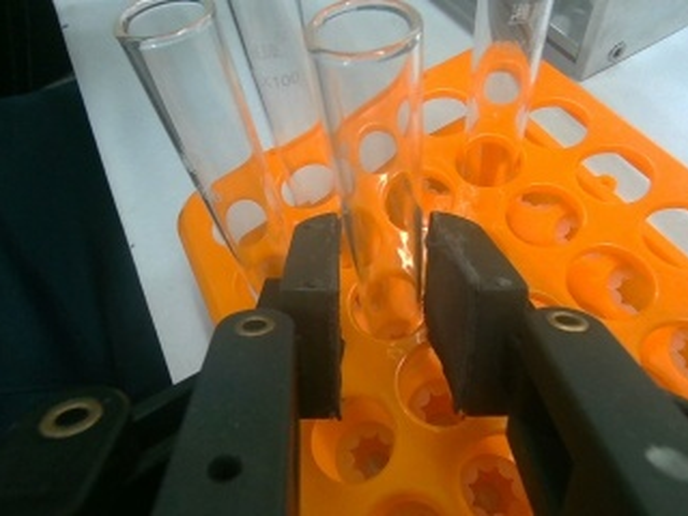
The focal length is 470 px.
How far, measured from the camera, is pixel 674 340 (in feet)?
0.32

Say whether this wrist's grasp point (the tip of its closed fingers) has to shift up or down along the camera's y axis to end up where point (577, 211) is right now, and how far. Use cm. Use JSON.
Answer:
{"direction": "up", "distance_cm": 1.8}

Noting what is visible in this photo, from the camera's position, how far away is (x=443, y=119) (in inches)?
5.60

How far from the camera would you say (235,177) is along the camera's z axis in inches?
3.74

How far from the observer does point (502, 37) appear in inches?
3.97

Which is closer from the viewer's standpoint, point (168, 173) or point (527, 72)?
point (527, 72)

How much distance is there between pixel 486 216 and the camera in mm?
118

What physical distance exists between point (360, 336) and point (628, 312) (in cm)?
6.1

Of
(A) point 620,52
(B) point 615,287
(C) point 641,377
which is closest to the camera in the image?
(C) point 641,377

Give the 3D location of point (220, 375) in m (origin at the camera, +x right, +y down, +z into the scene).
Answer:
(-0.016, 0.016, 0.062)

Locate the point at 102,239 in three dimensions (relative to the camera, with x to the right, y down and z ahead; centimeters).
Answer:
(-15.5, -1.2, 30.1)

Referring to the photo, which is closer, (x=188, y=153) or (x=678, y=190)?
(x=188, y=153)

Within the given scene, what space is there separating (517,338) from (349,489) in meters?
0.05

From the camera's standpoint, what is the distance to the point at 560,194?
118 millimetres

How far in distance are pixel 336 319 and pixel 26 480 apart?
44 millimetres

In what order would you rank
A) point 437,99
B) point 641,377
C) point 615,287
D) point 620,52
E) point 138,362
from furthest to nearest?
1. point 138,362
2. point 620,52
3. point 437,99
4. point 615,287
5. point 641,377

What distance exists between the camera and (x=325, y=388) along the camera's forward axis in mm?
79

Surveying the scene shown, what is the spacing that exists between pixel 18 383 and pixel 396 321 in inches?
10.06

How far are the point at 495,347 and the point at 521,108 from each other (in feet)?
0.23

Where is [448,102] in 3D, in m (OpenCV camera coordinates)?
(0.032, -0.048, 0.145)

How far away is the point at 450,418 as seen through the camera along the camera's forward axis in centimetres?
10.0

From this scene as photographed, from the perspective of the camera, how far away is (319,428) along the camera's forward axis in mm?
98

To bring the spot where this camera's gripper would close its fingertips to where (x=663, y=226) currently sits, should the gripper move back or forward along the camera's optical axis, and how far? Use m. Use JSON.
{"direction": "forward", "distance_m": 0.048}

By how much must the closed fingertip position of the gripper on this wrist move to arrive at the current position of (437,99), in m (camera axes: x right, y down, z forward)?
(0.019, -0.055, 0.032)

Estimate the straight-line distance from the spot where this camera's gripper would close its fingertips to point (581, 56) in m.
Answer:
0.15

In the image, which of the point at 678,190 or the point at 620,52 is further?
the point at 620,52

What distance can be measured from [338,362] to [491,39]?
7.8cm
